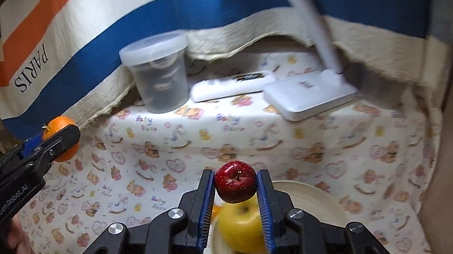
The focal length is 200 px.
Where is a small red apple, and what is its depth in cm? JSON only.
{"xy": [236, 186], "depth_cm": 10.9}
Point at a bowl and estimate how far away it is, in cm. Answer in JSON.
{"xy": [315, 197], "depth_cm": 28.5}
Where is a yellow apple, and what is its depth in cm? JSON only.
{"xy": [240, 230], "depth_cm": 20.3}
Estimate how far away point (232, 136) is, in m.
0.28
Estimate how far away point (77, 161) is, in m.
0.37
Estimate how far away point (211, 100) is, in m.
0.31
